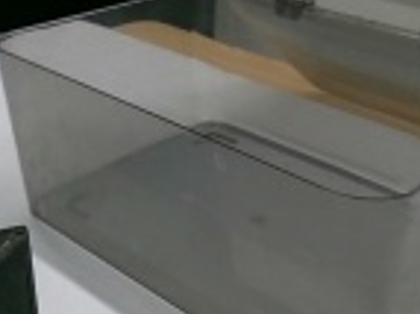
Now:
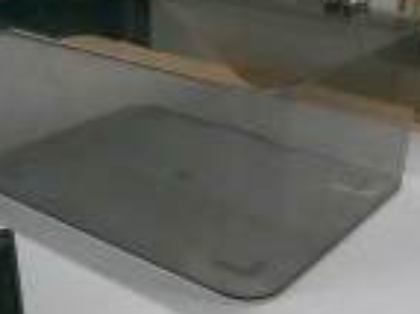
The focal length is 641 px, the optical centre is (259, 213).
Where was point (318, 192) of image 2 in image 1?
out of view
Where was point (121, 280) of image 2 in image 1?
out of view
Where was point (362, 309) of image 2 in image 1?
out of view
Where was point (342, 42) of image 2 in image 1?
out of view
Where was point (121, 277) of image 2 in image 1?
out of view
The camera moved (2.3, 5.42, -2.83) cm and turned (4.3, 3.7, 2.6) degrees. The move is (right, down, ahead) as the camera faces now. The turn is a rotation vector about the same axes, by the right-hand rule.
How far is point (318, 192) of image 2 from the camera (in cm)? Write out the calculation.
Same point in image 1: out of view, so can't triangulate
Depth by eye ≈ 28.4 cm
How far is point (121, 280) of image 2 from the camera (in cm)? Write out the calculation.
Same point in image 1: out of view, so can't triangulate
Depth by eye ≈ 29.3 cm
